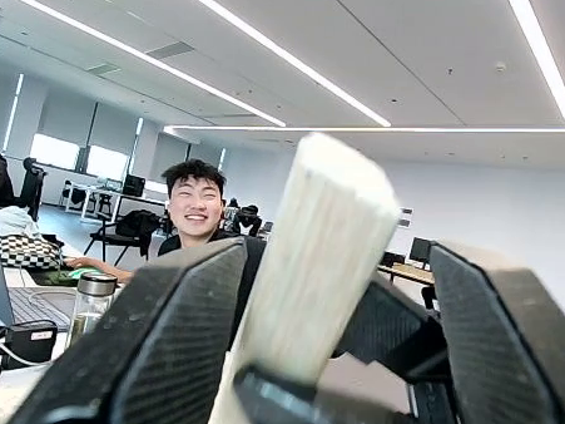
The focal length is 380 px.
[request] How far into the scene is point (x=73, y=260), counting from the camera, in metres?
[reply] 1.458 m.
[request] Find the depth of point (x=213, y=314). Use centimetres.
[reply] 8.3 cm.
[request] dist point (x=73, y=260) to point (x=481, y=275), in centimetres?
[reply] 159.9 cm.
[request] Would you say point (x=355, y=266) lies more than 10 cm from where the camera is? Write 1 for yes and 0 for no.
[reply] 0
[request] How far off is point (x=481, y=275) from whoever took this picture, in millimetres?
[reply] 68 mm.
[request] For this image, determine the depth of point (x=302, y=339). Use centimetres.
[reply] 8.9 cm.
